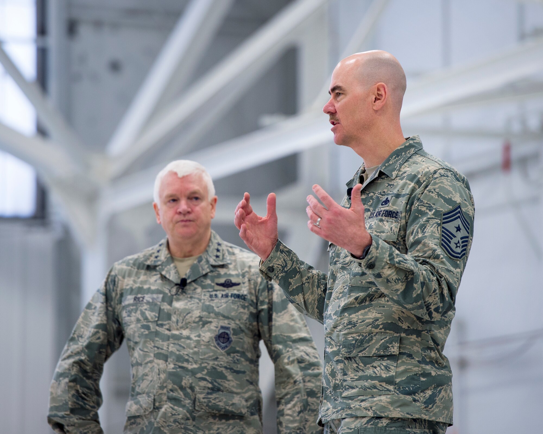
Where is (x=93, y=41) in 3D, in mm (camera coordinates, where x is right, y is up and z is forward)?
(-2486, 2459, 20703)

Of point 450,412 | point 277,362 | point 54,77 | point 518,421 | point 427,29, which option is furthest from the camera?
point 54,77

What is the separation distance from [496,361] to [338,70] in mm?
9848

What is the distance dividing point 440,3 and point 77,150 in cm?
440

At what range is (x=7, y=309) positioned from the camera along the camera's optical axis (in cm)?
1928

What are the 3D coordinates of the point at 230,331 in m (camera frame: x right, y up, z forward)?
(-0.18, -0.49, 6.38)

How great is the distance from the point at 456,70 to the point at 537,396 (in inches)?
172

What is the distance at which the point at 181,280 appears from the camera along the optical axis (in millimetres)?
6566

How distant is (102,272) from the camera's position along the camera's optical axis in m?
16.2

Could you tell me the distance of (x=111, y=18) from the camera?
20891mm

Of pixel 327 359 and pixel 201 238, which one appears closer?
pixel 327 359

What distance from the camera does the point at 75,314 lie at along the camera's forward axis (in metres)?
20.4

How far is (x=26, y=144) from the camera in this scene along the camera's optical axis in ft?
46.1

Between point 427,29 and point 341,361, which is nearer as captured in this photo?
point 341,361

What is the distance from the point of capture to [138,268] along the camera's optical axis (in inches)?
267

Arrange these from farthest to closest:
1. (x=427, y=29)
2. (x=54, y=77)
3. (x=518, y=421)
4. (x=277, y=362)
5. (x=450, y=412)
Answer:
(x=54, y=77), (x=427, y=29), (x=518, y=421), (x=277, y=362), (x=450, y=412)

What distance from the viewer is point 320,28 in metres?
21.1

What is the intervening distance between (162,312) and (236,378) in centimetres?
46

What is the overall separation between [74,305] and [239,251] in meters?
13.8

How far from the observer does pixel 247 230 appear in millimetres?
4637

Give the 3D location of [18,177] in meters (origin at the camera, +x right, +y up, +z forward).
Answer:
(-3.40, 0.53, 19.89)

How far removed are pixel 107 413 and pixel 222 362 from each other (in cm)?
1140

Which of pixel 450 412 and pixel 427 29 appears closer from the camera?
pixel 450 412
